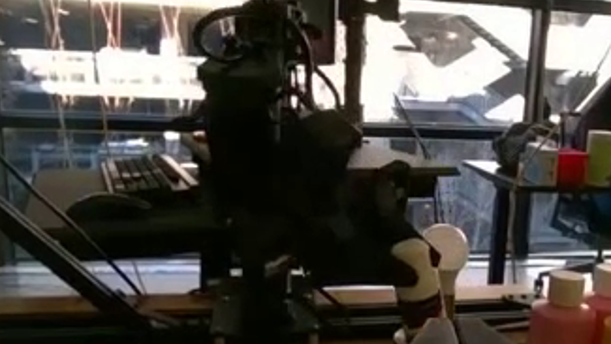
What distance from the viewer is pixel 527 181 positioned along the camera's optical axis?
2.333 m

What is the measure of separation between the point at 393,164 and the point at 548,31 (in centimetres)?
346.3

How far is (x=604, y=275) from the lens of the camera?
45.2cm

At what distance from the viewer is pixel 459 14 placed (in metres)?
3.559

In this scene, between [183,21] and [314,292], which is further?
[183,21]

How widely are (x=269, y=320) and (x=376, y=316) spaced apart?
13.8 cm

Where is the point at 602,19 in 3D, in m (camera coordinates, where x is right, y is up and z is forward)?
(1.809, 0.938, 3.572)

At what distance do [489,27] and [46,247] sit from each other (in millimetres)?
3318

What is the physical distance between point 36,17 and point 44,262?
3207mm

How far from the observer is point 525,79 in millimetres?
3603

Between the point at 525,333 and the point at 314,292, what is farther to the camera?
the point at 314,292

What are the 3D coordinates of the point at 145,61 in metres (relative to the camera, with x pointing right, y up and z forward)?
(-0.851, 0.596, 3.588)

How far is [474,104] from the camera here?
361.6 cm

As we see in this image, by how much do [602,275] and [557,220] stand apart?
114.75 inches

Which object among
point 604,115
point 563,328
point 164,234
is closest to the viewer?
point 563,328

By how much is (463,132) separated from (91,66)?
212.3 centimetres

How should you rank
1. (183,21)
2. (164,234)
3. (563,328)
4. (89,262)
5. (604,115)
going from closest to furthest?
(563,328) < (89,262) < (164,234) < (604,115) < (183,21)

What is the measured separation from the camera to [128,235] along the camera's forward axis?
3.329 ft

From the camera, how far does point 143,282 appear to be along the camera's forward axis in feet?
3.027

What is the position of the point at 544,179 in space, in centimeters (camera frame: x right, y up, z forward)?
(93.3, -2.5, 228.0)

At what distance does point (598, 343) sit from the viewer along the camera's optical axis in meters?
0.422

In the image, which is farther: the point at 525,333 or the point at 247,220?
the point at 525,333

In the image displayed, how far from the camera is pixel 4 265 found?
3579mm
